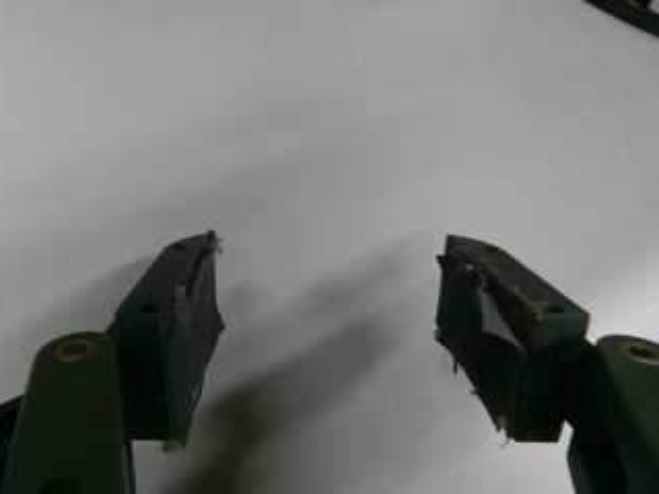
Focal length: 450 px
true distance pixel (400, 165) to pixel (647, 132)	115 millimeters
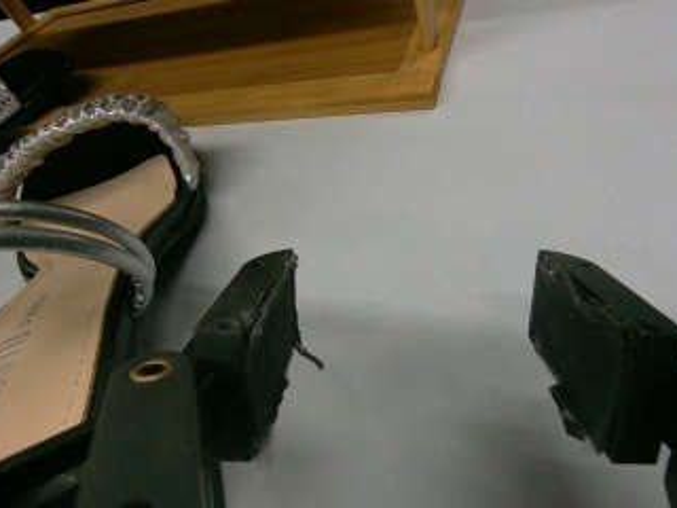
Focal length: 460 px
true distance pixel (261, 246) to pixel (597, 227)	124 millimeters
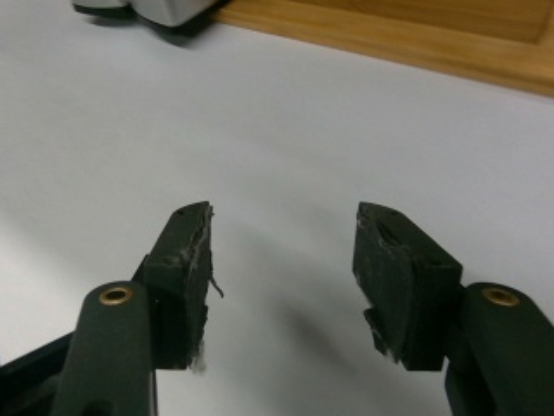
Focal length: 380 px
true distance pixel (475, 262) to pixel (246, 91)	136 millimeters
